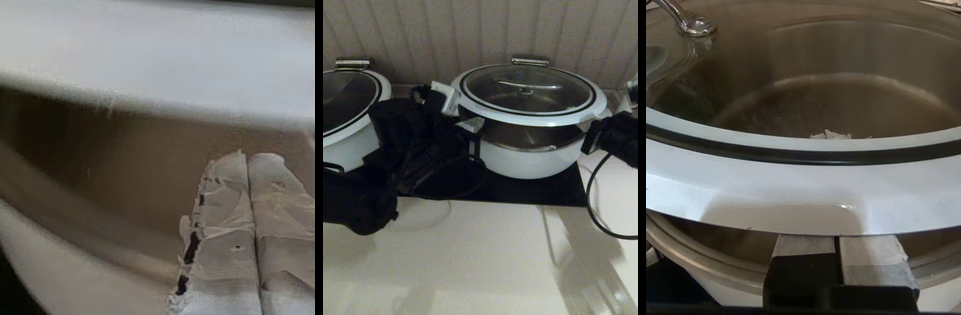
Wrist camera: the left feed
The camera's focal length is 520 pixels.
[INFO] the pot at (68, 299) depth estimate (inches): 6.8
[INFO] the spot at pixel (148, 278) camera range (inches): 5.1
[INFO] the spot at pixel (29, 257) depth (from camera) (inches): 6.5
